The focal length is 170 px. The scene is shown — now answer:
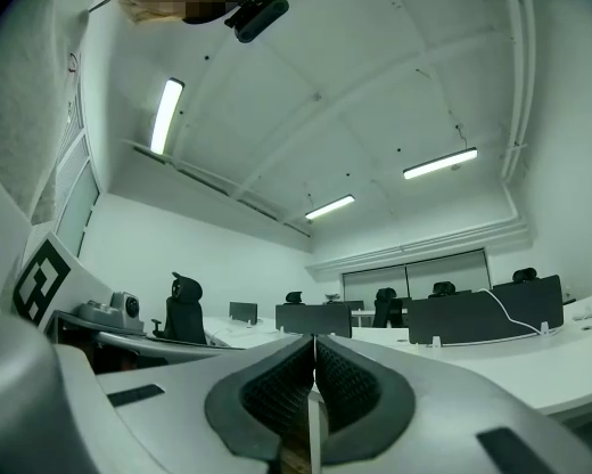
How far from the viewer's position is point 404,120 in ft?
6.55

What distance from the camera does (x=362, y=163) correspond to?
9.685ft

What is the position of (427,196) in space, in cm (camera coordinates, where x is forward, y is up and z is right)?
(316.0, 95.7, 289.1)

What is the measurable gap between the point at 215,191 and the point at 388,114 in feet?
12.00

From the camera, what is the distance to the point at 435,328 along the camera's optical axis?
605 millimetres

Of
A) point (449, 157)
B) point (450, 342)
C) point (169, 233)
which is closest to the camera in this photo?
point (450, 342)

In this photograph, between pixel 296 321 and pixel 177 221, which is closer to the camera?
pixel 296 321

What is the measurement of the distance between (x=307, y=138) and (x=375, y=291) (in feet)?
11.98

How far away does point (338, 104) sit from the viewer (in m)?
1.90

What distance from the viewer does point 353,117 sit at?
7.105 ft

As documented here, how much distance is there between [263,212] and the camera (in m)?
4.48

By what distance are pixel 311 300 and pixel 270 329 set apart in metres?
3.18

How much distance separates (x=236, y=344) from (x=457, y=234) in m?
3.58

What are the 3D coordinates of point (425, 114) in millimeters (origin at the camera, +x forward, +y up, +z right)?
(1807, 1826, 1798)

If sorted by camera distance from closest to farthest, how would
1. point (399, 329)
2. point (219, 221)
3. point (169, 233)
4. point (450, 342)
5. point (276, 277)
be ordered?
point (450, 342) → point (399, 329) → point (169, 233) → point (219, 221) → point (276, 277)

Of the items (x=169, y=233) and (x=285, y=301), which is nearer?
(x=169, y=233)

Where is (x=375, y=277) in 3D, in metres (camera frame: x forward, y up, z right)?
(3.941, -1.005, 1.975)

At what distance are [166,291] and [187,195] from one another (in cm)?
190.4

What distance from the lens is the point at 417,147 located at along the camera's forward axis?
236.3cm

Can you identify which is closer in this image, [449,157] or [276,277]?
[449,157]

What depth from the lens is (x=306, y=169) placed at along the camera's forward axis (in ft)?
10.74

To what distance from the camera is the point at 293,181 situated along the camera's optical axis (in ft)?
11.95

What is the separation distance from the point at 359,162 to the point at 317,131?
39.40 inches
